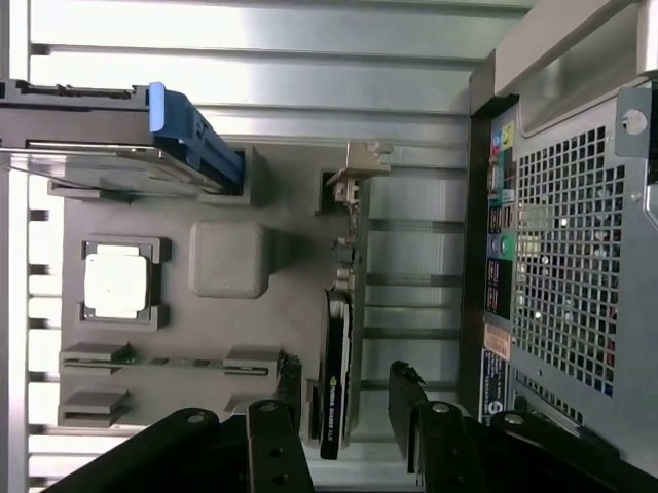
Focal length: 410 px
The range from the camera to the spot at pixel (431, 359) is 30.1 cm.
As far as I can tell, the spot at pixel (30, 269) is 29.5 cm from the camera.
The image puts the spot at pixel (598, 88) at a depth of 16.8 cm.
The spot at pixel (298, 347) lies at a distance from the spot at pixel (90, 247) of about 16.1 cm.
Seen from the camera, the spot at pixel (166, 169) lies at a depth of 17.2 cm.
